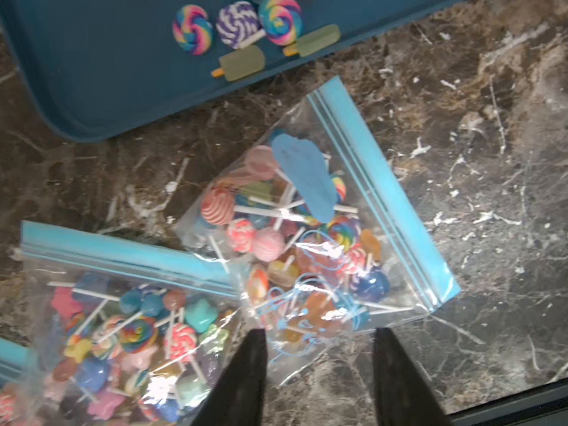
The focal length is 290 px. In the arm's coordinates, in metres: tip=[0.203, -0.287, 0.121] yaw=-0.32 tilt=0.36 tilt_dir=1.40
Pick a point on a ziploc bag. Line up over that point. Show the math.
Ziploc bag: at (309, 223)
Going straight down, the gripper lands at: (325, 252)
Offset right in the picture: about -0.010 m
Offset up in the picture: about 0.018 m
Picture right, in the arm's axes = (cos(yaw), sin(yaw)) = (cos(-0.32), sin(-0.32)) = (0.949, -0.315)
Picture up, in the arm's axes = (-sin(yaw), cos(yaw)) = (0.315, 0.949)
Move = offset right * picture right + offset up * picture up = -0.010 * (0.949, -0.315) + 0.018 * (0.315, 0.949) = (-0.004, 0.020) m
Target = tip + move = (0.203, -0.287) + (-0.004, 0.020) = (0.199, -0.267) m
Length of the move = sqrt((-0.004)^2 + 0.020^2) = 0.02040 m
Lined up before the move (within 0.02 m)? 0.02040 >= 0.02, so no
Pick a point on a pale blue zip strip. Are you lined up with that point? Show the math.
Pale blue zip strip: at (331, 97)
Going straight down, the gripper lands at: (325, 252)
Offset right in the picture: about 0.003 m
Offset up in the picture: about 0.092 m
Picture right, in the arm's axes = (cos(yaw), sin(yaw)) = (cos(-0.32), sin(-0.32)) = (0.949, -0.315)
Picture up, in the arm's axes = (-sin(yaw), cos(yaw)) = (0.315, 0.949)
Move = offset right * picture right + offset up * picture up = 0.003 * (0.949, -0.315) + 0.092 * (0.315, 0.949) = (0.032, 0.086) m
Target = tip + move = (0.203, -0.287) + (0.032, 0.086) = (0.235, -0.201) m
Length of the move = sqrt(0.032^2 + 0.086^2) = 0.092 m
Lined up (within 0.02 m)? 0.092 >= 0.02, so no
